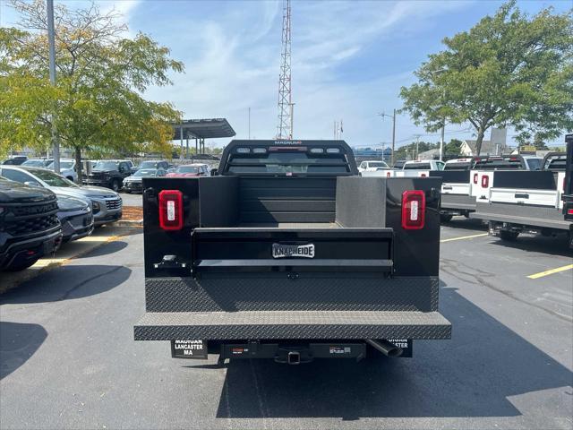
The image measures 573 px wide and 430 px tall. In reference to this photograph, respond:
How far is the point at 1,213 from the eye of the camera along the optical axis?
545 centimetres

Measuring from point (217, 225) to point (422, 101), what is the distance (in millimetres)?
25513

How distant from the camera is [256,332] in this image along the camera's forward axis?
2945 mm

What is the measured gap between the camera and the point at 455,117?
79.0 ft

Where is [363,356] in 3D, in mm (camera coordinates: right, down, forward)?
(572, 1048, 3170)

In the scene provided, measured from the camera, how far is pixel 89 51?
13258mm

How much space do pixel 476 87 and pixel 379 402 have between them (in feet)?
74.7

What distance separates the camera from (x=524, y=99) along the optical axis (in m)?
21.8

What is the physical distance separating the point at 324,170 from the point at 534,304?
137 inches

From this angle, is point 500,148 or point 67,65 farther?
point 500,148

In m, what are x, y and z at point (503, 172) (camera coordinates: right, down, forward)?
(5.19, -1.02, 10.27)

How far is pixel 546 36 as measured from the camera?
2206 cm

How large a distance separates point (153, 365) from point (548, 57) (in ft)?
82.2

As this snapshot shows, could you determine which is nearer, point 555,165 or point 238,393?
point 238,393

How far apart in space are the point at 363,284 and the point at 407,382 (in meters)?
1.18

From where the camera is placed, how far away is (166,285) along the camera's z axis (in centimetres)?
312

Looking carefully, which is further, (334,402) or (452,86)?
(452,86)

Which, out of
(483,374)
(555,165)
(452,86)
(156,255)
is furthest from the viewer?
(452,86)

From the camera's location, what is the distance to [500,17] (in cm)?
2272

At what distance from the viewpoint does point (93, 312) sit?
538cm

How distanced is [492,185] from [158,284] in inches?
374

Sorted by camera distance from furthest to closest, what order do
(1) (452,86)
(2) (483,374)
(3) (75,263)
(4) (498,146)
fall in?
(4) (498,146)
(1) (452,86)
(3) (75,263)
(2) (483,374)

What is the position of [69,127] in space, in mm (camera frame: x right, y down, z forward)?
(-6376, -2564, 12602)
